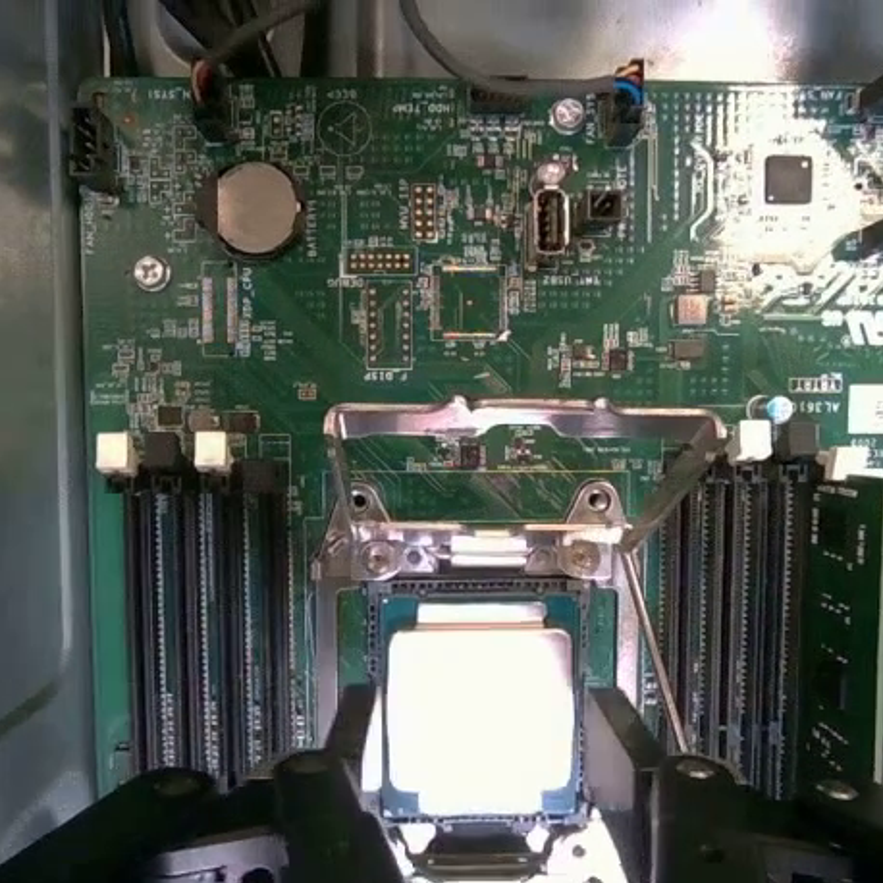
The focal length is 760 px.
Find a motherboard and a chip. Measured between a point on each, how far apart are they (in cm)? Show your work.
Motherboard: pixel (421, 307), depth ≈ 17.6 cm
Chip: pixel (789, 172), depth ≈ 17.5 cm
Difference in the image plane ≈ 9.1 cm
Depth difference = 17.6 − 17.5 = 0.1 cm
Total distance = √(difference in the image plane² + depth difference²) = √(9.1² + 0.1²) = 9.1 cm
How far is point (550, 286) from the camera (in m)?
0.176
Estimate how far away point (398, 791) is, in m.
0.175
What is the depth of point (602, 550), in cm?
17.6
